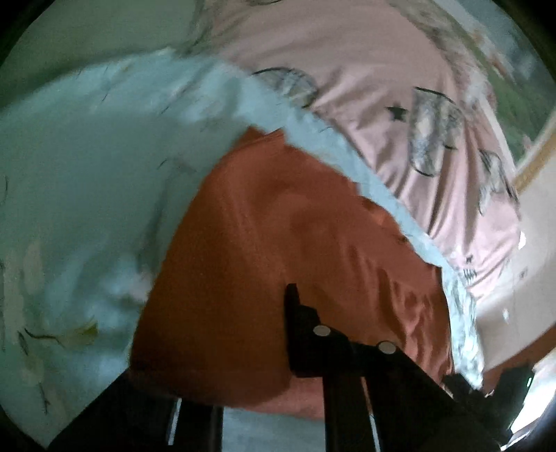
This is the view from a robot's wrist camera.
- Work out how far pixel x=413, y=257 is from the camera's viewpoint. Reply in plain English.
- In this image, the depth of pixel x=413, y=257 is roughly 31.6 centimetres.
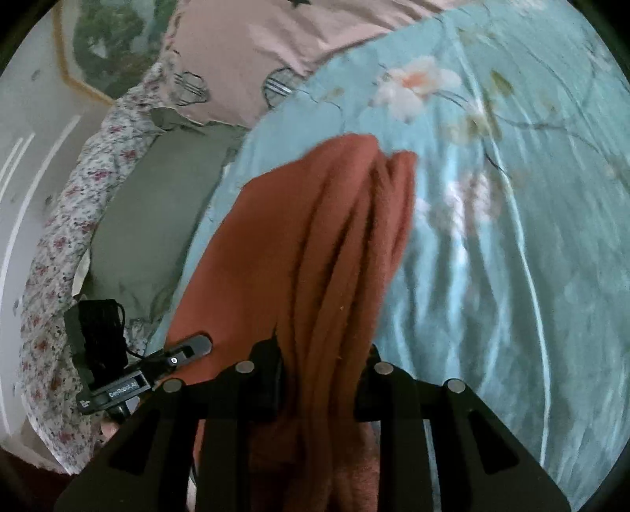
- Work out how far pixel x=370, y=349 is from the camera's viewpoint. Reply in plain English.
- In this image, the depth of pixel x=370, y=349 is roughly 9.6 centimetres.
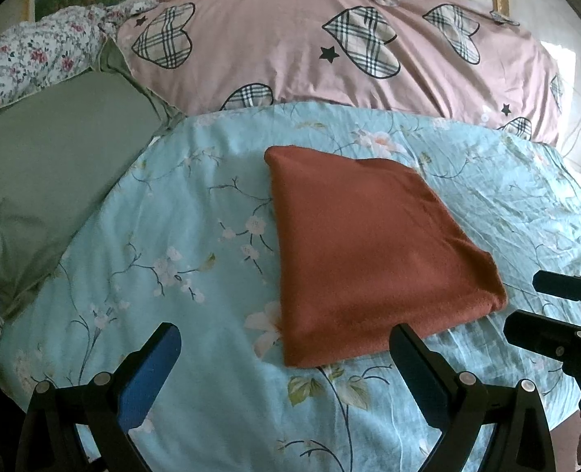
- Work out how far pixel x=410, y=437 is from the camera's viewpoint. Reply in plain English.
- In this image, the depth of pixel x=410, y=437 is roughly 13.8 centimetres.
